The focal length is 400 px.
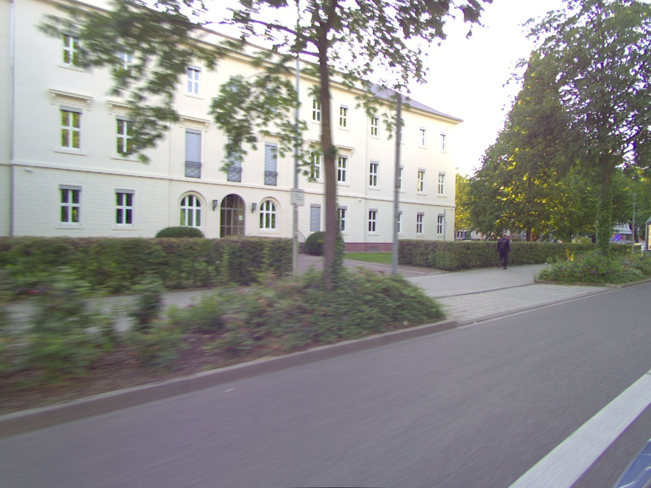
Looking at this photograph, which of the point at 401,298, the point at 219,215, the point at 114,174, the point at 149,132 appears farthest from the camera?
the point at 219,215

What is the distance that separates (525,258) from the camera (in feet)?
72.9

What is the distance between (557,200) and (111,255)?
32.0m

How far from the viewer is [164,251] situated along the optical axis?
10.1 meters

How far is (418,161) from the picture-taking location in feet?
126

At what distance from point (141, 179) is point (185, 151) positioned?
3.25m

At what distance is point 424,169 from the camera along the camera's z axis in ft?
128

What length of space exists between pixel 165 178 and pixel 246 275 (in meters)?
15.8

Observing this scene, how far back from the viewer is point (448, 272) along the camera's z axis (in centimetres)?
1730

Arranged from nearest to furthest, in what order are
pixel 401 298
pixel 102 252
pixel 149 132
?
pixel 149 132, pixel 401 298, pixel 102 252

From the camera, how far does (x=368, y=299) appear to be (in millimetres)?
6854

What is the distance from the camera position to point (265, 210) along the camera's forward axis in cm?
2948

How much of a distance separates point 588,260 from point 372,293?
11.1m

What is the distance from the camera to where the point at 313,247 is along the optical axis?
84.5 feet

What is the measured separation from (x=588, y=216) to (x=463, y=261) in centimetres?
1636

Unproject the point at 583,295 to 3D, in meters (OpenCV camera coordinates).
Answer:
(7.25, 1.39, 11.15)

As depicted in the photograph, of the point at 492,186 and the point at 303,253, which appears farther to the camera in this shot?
the point at 492,186

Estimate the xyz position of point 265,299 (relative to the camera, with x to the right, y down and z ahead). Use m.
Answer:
(-0.90, 0.81, 6.19)

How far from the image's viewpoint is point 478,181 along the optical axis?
3116cm

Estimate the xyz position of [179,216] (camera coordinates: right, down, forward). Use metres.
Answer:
(-9.24, -1.70, 25.83)

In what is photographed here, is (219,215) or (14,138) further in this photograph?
(219,215)

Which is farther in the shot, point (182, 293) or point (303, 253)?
point (303, 253)

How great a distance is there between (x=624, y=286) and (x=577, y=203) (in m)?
17.4
